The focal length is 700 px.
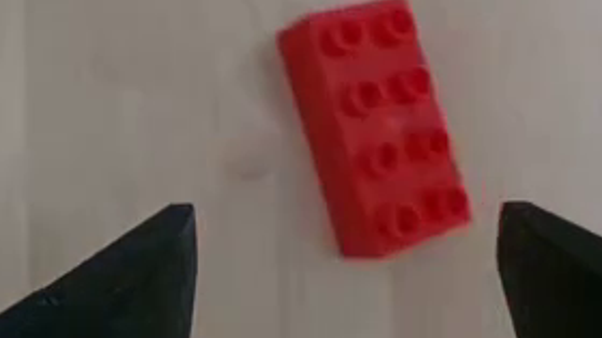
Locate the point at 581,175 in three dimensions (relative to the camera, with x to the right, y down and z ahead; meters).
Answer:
(0.088, 0.002, 0.222)

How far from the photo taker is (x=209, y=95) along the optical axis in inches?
6.70

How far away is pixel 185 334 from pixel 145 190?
0.221 ft

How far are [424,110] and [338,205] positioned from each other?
3.2cm

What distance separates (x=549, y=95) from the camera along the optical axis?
0.22m

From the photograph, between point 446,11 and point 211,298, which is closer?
point 211,298

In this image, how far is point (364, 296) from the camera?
183 millimetres

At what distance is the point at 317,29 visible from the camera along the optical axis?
0.17 metres

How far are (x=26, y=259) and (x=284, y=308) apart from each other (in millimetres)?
62

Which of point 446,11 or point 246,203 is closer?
point 246,203

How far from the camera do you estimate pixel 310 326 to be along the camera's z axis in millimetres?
176

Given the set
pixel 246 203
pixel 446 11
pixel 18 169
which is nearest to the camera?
pixel 18 169

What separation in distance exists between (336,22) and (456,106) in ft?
0.18

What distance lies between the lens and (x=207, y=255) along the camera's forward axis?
0.17 m

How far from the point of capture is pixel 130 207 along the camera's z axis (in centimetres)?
15.9

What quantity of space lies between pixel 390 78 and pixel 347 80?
0.01 meters

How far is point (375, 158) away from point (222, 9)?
54 millimetres

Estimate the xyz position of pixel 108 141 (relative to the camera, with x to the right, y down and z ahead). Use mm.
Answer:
(-44, -6, 158)

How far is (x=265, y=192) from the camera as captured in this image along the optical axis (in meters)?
0.17

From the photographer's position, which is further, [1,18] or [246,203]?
[246,203]

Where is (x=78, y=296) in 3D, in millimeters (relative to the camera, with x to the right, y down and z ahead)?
(-24, 13, 74)

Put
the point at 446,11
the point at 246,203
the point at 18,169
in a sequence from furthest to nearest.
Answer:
the point at 446,11
the point at 246,203
the point at 18,169

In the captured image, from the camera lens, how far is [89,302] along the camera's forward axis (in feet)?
0.24
